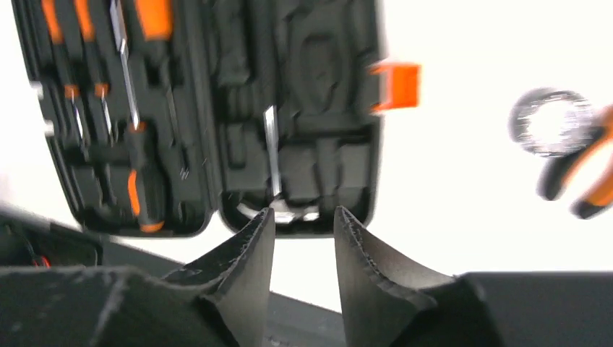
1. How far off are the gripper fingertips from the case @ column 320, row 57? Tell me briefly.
That's about 0.156m.
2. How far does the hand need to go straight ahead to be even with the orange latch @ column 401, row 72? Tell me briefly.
Something like 0.151m.
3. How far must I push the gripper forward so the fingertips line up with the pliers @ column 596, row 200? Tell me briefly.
Around 0.073m forward.
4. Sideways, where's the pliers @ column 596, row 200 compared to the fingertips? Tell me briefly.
I'd say 0.252m to the right.
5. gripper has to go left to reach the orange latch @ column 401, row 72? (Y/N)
N.
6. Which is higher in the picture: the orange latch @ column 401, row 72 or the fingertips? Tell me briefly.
In the picture, the orange latch @ column 401, row 72 appears higher than the fingertips.
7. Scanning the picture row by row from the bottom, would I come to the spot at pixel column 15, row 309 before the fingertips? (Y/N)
Y.
